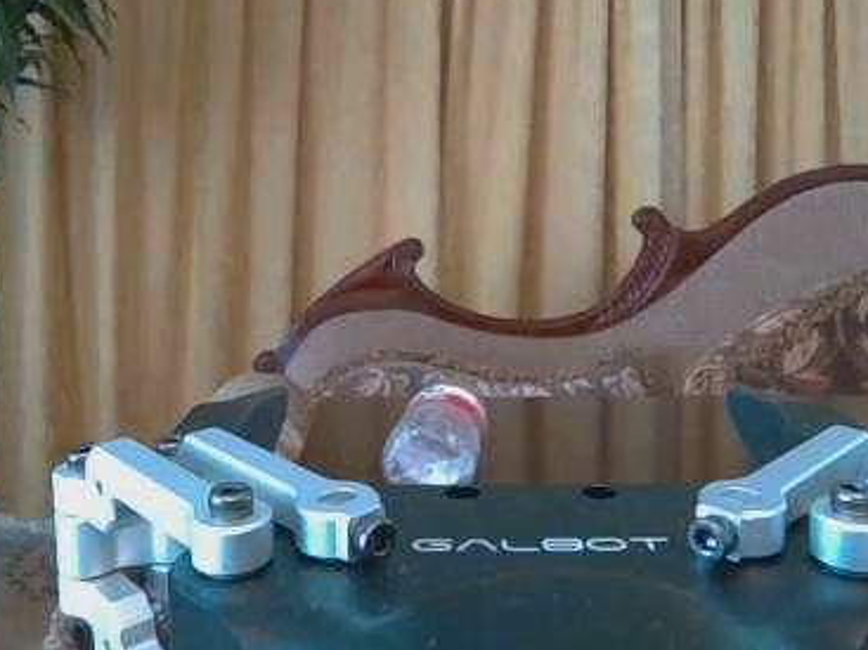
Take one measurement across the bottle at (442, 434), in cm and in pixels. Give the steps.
Actual size ≈ 6.6 cm
Edges: (392, 432), (484, 437)
Apparent size = √((484 − 392)² + (437 − 432)²) = 92 px
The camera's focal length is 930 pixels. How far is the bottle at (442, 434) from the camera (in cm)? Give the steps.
Depth = focal length × actual size ÷ apparent size = 930 × 6.6 ÷ 92 = 66.7 cm
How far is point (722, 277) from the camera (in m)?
2.15
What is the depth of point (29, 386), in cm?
254.6
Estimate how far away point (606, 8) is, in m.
2.69
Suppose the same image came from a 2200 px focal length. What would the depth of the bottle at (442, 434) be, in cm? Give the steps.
Depth = focal length × actual size ÷ apparent size = 2200 × 6.6 ÷ 92 = 157.8 cm
